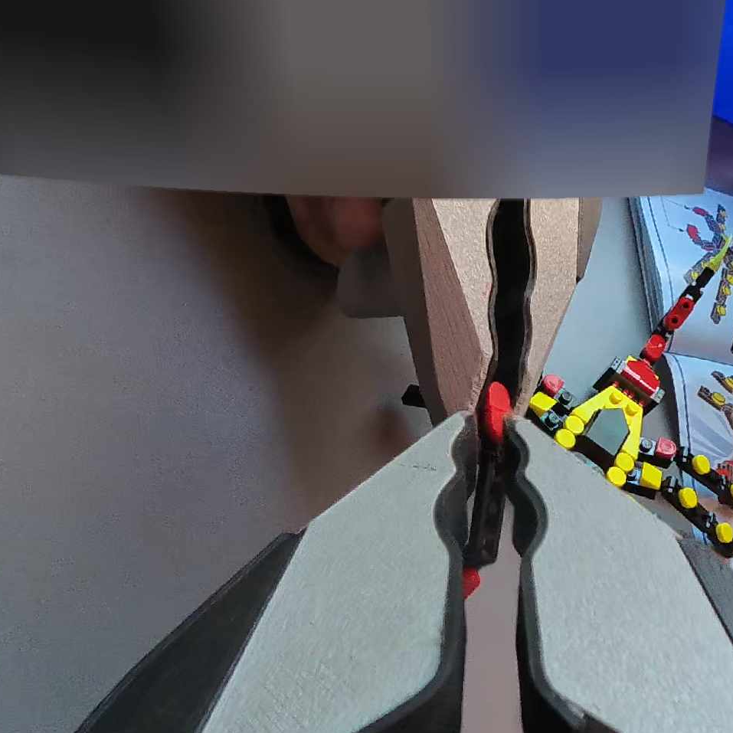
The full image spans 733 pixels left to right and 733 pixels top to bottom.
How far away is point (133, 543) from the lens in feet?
0.652

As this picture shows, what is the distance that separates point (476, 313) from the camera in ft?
0.508

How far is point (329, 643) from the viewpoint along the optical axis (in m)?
0.075

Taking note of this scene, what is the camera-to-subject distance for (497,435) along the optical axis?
13.8 cm

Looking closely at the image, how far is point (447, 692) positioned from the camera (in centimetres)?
6.6

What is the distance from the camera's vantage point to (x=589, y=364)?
0.885ft

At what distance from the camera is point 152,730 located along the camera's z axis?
0.067 metres

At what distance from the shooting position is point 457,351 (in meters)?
0.154

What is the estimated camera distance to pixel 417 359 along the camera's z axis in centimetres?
16.0
